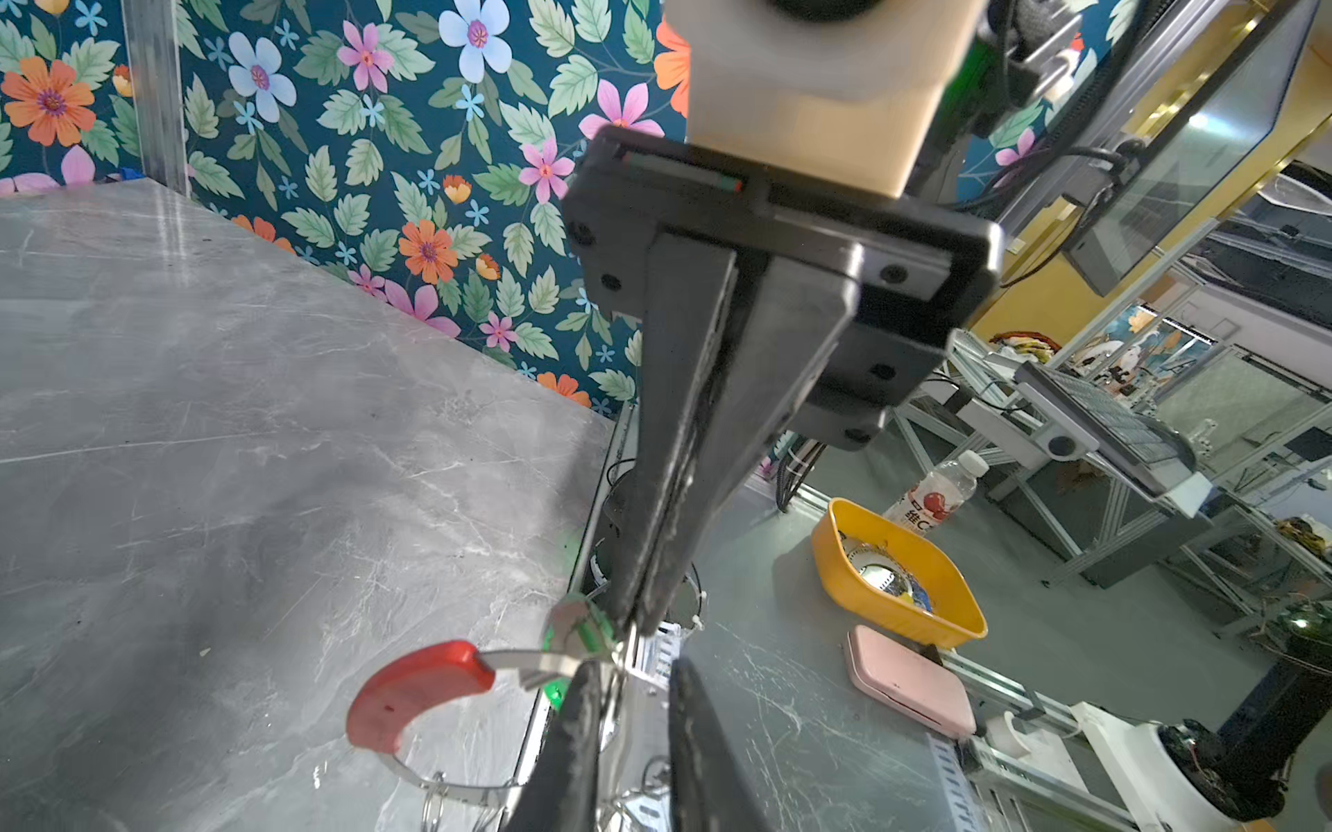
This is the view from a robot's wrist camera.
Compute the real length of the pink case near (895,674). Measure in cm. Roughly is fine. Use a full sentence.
Taking its longest dimension, the pink case near (895,674) measures about 17 centimeters.

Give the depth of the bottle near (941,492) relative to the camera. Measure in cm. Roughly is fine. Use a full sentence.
The distance between the lens and the bottle near (941,492) is 76 centimeters.

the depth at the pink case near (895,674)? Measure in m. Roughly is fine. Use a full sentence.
The range from the camera to the pink case near (895,674) is 0.56 meters.

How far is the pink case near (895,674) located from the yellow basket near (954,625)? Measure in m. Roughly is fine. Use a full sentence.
A straight line from the pink case near (895,674) to the yellow basket near (954,625) would be 0.13 meters long.

